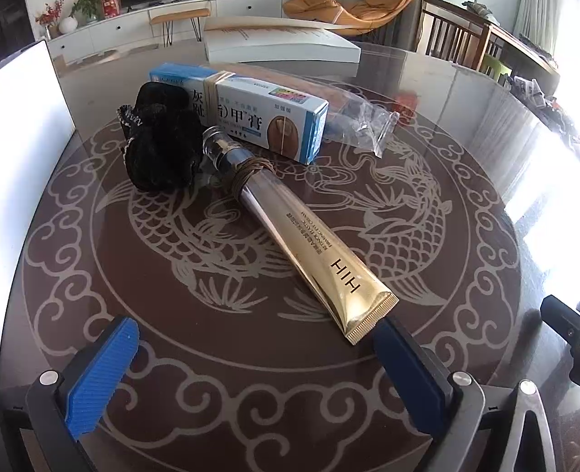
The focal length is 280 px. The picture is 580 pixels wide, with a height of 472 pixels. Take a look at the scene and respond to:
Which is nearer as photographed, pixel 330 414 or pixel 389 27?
pixel 330 414

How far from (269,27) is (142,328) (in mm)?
420

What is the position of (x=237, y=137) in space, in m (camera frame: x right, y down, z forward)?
(-0.036, -0.069, 0.187)

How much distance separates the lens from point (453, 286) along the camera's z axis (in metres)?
0.135

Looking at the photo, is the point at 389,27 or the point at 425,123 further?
the point at 389,27

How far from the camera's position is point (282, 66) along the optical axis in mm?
295

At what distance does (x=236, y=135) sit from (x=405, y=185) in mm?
122

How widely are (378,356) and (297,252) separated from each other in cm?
5.9

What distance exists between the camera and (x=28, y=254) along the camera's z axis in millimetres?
117

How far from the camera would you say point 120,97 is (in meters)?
0.235

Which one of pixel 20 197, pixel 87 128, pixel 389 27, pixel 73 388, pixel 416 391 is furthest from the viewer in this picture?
pixel 389 27

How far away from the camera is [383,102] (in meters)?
0.257

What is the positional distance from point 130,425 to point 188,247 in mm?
90

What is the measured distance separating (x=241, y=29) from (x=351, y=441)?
0.458 meters

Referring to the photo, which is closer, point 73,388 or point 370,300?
point 73,388

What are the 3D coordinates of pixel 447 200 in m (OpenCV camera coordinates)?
(0.113, -0.025, 0.176)

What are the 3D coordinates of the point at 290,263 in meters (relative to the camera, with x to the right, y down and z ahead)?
(0.000, 0.013, 0.134)

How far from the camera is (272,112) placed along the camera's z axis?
0.157 m

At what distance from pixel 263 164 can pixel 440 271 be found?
114 millimetres

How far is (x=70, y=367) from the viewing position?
60 millimetres

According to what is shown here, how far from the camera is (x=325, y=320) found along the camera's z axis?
0.119 metres

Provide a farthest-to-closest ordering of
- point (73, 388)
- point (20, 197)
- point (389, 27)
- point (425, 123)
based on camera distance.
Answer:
point (389, 27) → point (425, 123) → point (20, 197) → point (73, 388)

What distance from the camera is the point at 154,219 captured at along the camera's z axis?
142mm
